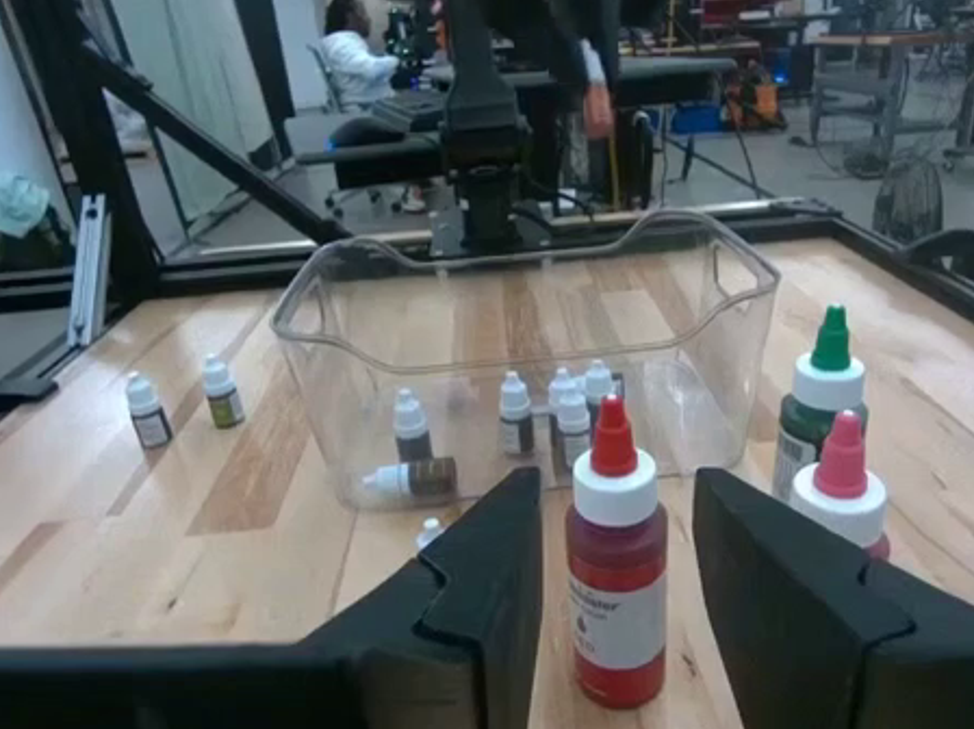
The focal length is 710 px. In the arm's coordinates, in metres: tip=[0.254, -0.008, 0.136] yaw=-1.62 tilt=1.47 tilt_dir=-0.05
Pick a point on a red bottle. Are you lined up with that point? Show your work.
Red bottle: pixel (619, 521)
Spot straight below the gripper: below the image
Gap right in the image ≈ 0.010 m
Gap up in the image ≈ 0.088 m
Image right, in the arm's axes = (cos(yaw), sin(yaw)) = (cos(-1.62), sin(-1.62)) = (-0.049, -0.999)
Image up, in the arm's axes = (-sin(yaw), cos(yaw)) = (0.999, -0.049)
Move = gap right × image right + gap up × image up = 0.010 × (-0.049, -0.999) + 0.088 × (0.999, -0.049) = (0.087, -0.014) m
Target = tip + move = (0.254, -0.008) + (0.087, -0.014) = (0.341, -0.022) m
Length of the move = √(0.087² + (-0.014)²) = 0.088 m
Lined up (within 0.02 m)? 0.088 ≥ 0.02, so no
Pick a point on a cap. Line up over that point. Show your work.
Cap: pixel (411, 421)
Spot straight below the gripper: below the image
Gap right in the image ≈ -0.077 m
Gap up in the image ≈ 0.194 m
Image right, in the arm's axes = (cos(yaw), sin(yaw)) = (cos(-1.62), sin(-1.62)) = (-0.049, -0.999)
Image up, in the arm's axes = (-sin(yaw), cos(yaw)) = (0.999, -0.049)
Move = gap right × image right + gap up × image up = -0.077 × (-0.049, -0.999) + 0.194 × (0.999, -0.049) = (0.198, 0.067) m
Target = tip + move = (0.254, -0.008) + (0.198, 0.067) = (0.452, 0.059) m
Length of the move = √(0.198² + 0.067²) = 0.209 m
Lined up before moving (within 0.02 m)? 0.209 ≥ 0.02, so no
